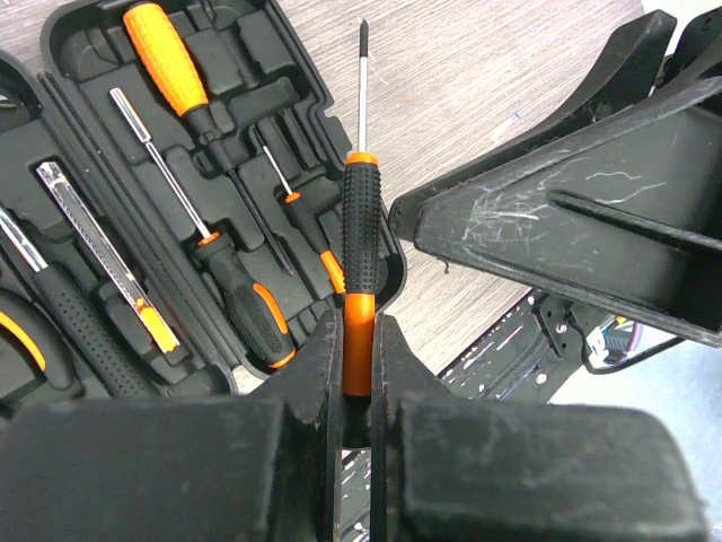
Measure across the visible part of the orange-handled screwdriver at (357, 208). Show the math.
Real span ≈ 1.2 cm
Opposite edges: (343, 208), (380, 208)
Span in the image = 380 − 343 = 37 px
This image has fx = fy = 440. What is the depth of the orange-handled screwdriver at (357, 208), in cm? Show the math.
Distance = focal length × real span / span in the image = 440 × 1.2 / 37 = 14.3 cm
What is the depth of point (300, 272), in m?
0.311
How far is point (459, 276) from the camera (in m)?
0.402
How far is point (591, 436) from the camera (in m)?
0.033
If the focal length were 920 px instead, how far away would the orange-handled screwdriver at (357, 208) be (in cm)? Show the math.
Distance = focal length × real span / span in the image = 920 × 1.2 / 37 = 29.8 cm
